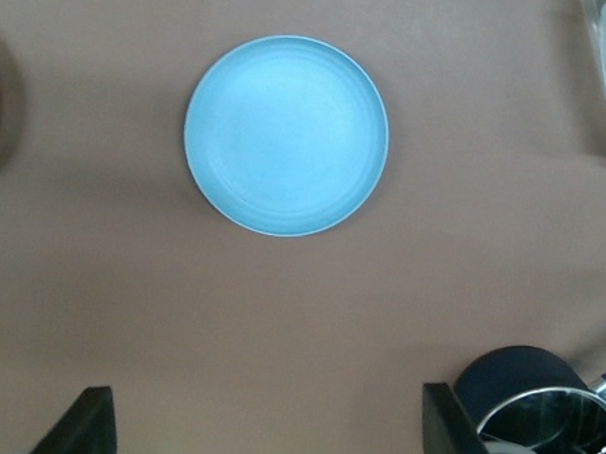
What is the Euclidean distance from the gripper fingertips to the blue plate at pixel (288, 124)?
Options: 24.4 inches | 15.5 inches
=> 15.5 inches
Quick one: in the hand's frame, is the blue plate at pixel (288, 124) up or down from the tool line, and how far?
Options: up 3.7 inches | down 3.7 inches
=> up 3.7 inches
